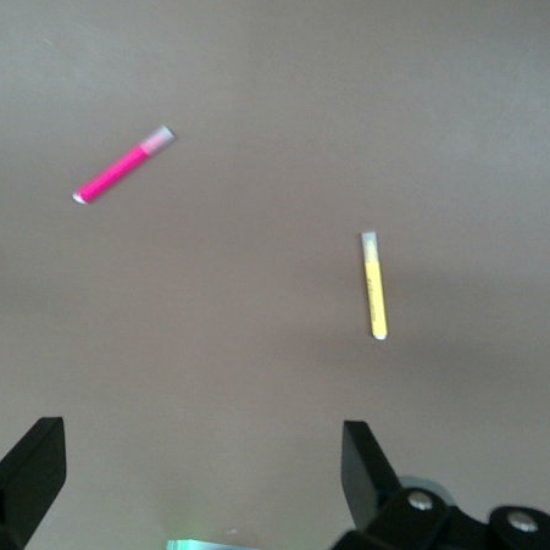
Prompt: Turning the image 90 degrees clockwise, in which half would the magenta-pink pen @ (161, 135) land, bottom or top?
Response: top

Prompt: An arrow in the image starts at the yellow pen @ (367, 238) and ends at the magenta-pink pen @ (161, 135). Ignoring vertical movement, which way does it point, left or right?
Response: left

